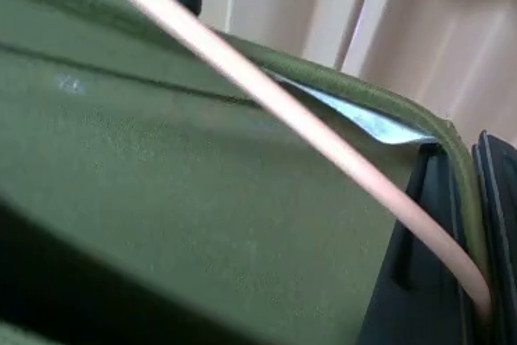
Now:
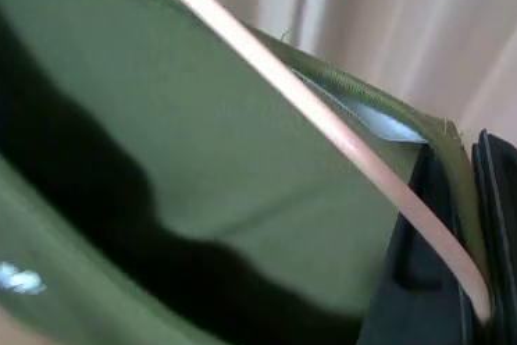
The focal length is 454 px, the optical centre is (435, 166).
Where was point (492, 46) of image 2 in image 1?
[508, 129]
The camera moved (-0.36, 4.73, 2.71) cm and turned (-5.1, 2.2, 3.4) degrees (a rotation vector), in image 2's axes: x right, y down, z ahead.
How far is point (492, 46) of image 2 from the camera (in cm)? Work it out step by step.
Same point in image 1: (508, 129)
Lens distortion: small
Without the rotation = (508, 129) rotated by (5.1, -2.2, -3.4) degrees = (487, 84)
Shift in y = 84 - 46 = 38 px
Pixels from centre = 84 - 166 = -82 px
Depth = (focal length · move down - pixels from centre · move ahead) / shift = (454 · 4.73 - (-82) · 2.71) / 38 = (2147.42 - (-222.22)) / 38 = 2369.64 / 38 = 62.4 cm
